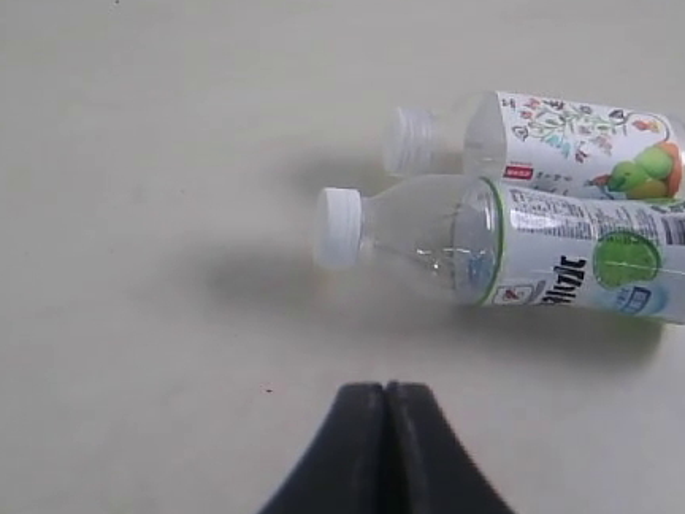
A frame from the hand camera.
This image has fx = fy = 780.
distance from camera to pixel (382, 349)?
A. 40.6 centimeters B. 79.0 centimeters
A.
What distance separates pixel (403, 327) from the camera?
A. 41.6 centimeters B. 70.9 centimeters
A.
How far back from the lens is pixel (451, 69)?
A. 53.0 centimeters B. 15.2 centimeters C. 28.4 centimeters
A.
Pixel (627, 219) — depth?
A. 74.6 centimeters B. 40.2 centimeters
B.
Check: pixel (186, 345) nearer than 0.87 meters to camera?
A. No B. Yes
B.
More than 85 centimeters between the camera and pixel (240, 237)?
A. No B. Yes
A.
